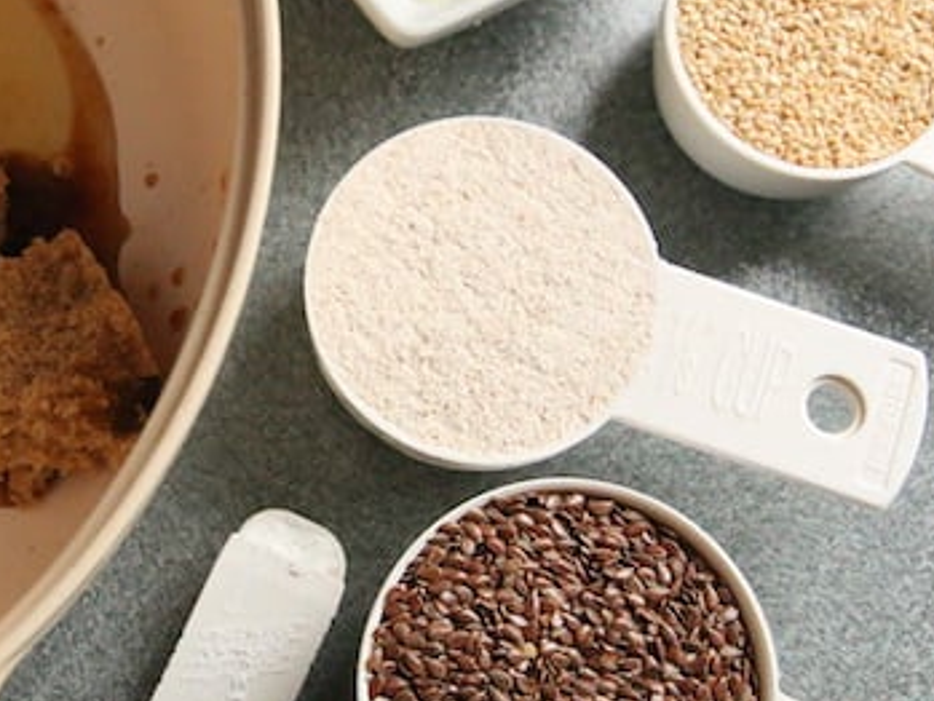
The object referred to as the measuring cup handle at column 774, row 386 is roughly five centimetres long.
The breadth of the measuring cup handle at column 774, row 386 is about three centimetres.
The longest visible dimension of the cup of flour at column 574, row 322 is twelve centimetres.
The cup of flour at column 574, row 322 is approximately five centimetres in width.
